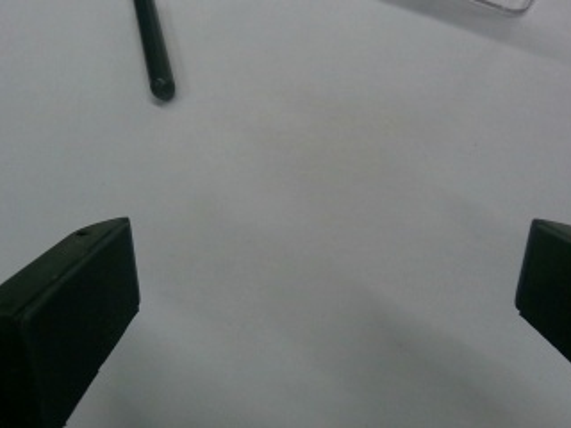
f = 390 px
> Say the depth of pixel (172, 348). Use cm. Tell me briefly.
Roughly 13.8 cm from the viewpoint.
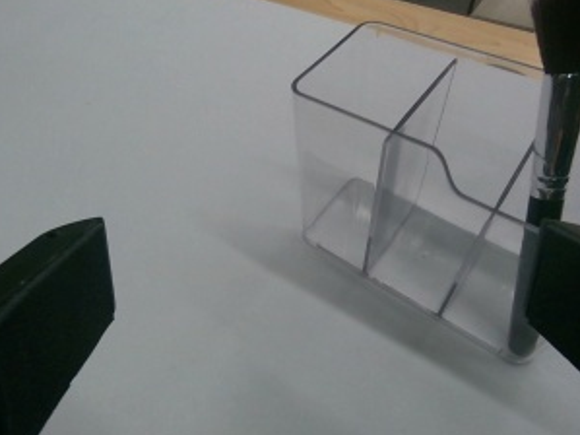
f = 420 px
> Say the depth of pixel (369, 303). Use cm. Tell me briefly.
Roughly 21.6 cm from the viewpoint.
